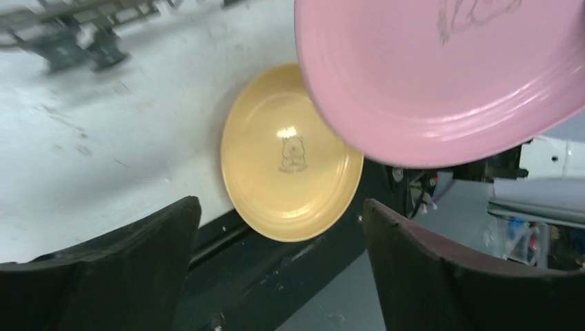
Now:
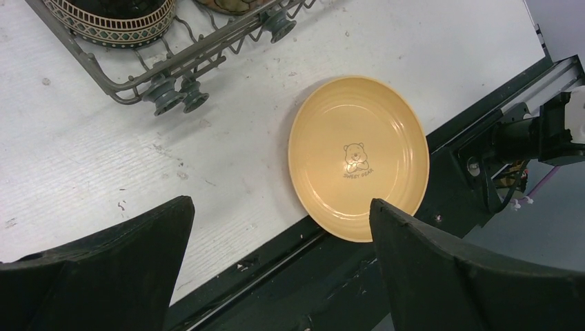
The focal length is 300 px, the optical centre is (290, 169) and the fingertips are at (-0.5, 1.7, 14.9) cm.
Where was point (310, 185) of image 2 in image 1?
[241, 177]
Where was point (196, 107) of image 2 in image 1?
[111, 66]
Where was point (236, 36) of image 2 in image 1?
out of view
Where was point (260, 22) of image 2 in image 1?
out of view
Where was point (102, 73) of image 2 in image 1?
out of view
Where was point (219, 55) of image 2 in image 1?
[152, 7]
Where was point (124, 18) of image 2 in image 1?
out of view
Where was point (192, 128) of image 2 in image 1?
[103, 92]
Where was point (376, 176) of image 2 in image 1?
[310, 173]
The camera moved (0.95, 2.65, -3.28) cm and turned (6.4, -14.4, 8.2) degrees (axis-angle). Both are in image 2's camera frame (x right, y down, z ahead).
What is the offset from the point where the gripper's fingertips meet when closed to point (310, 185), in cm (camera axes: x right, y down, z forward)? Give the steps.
In image 1: (241, 177)
Lens distortion: small
Without the rotation = (241, 177) rotated by (-6.4, 14.4, -8.2) degrees = (321, 212)
Disparity in y = 212 − 185 = 27 px
Pixels from centre = 212 − 169 = 43 px
Depth = (focal length × move down − pixels from centre × move ahead) / disparity = (300 × 2.65 − 43 × (-3.28)) / 27 = (795 − (-141.04)) / 27 = 936.04 / 27 = 34.7 cm
Right of the camera = (x − centre x) × depth / focal length = (310 − 290) × 34.7 / 300 = 2.3 cm
Down from the camera = (y − centre y) × depth / focal length = (185 − 169) × 34.7 / 300 = 1.9 cm
Offset = (right, down, depth) − fingertips = (2.3, 1.9, 34.7) − (-0.5, 1.7, 14.9) = (2.8, 0.2, 19.8) cm
Between the fingers? no
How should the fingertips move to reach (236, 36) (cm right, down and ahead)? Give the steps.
In image 1: out of view, so can't triangulate
Depth ≈ 26.0 cm
Right of the camera = (x − centre x) × depth / focal length = (236 − 290) × 26.0 / 300 = -4.7 cm
Down from the camera = (y − centre y) × depth / focal length = (36 − 169) × 26.0 / 300 = -11.5 cm
Offset = (right, down, depth) − fingertips = (-4.7, -11.5, 26.0) − (-0.5, 1.7, 14.9) = (-4.2, -13.2, 11.1) cm
Between the fingers? no
